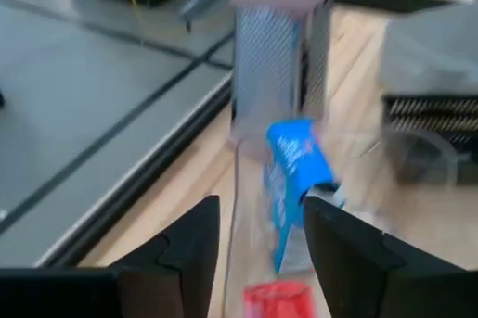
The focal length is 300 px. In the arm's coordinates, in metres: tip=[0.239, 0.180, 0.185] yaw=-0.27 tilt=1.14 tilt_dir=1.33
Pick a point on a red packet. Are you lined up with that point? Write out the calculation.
Red packet: pixel (277, 300)
Going straight down, the gripper lands at: (266, 290)
Error right in the picture: about 0.006 m
Error up in the picture: about -0.006 m
Picture right, in the arm's axes = (cos(yaw), sin(yaw)) = (cos(-0.27), sin(-0.27)) = (0.964, -0.267)
Picture up, in the arm's axes = (-sin(yaw), cos(yaw)) = (0.267, 0.964)
Move = error right * picture right + error up * picture up = 0.006 * (0.964, -0.267) + (-0.006) * (0.267, 0.964) = (0.004, -0.007) m
New position = tip + move = (0.239, 0.180) + (0.004, -0.007) = (0.243, 0.173) m
Distance to move = sqrt(0.004^2 + (-0.007)^2) = 0.008 m
Lined up (within 0.02 m)? 0.008 < 0.02, so yes
